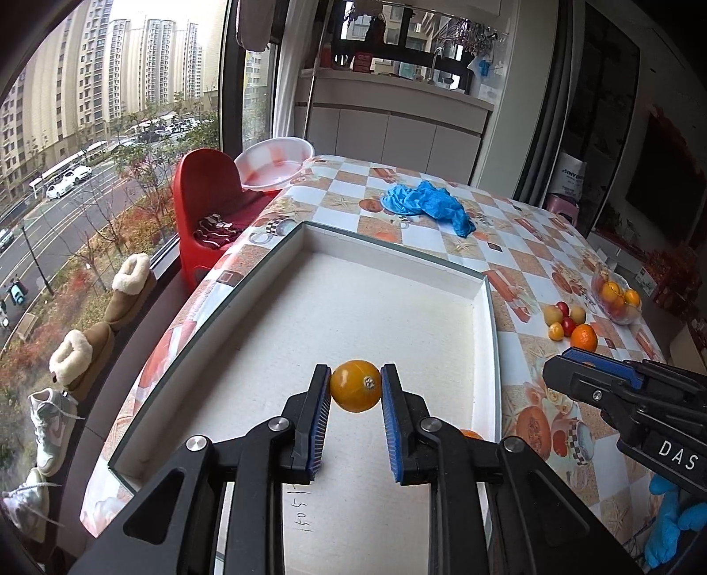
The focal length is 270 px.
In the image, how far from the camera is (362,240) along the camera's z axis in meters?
0.28

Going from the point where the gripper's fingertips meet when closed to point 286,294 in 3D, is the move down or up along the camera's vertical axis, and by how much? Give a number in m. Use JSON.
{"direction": "up", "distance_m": 0.042}

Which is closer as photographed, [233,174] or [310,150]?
[233,174]

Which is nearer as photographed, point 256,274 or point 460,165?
point 256,274

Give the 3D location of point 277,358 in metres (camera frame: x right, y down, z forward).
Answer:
(-0.059, 0.042, 0.197)

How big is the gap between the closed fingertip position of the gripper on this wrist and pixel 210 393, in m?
0.11

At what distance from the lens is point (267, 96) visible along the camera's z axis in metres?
1.30

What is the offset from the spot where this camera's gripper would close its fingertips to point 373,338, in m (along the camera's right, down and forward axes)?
(0.014, -0.005, 0.096)

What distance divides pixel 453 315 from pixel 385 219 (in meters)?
0.20

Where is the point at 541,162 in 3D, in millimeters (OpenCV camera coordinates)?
(1126, -854, 1221)

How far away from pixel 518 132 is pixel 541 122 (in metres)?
0.19

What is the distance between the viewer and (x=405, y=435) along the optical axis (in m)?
0.07

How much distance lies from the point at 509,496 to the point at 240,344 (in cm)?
20.0

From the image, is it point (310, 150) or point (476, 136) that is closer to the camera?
point (310, 150)

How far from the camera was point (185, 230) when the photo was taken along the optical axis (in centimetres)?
71.6

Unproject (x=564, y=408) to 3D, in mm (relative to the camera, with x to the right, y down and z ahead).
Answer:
(202, 102, 193)

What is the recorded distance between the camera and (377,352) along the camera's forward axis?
0.709ft

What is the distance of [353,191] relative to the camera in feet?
1.52

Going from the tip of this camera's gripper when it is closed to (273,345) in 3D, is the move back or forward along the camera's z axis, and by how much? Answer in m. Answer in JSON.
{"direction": "forward", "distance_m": 0.075}

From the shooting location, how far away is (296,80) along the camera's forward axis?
3.798ft

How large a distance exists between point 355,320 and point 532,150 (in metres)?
1.70

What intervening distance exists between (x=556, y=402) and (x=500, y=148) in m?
1.57

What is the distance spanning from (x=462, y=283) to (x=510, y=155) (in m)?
1.52

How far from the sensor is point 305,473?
65 mm

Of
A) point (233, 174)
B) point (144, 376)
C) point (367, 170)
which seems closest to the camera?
point (144, 376)

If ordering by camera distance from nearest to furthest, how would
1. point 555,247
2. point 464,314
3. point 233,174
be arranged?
point 464,314 → point 555,247 → point 233,174

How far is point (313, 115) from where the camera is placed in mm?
1324
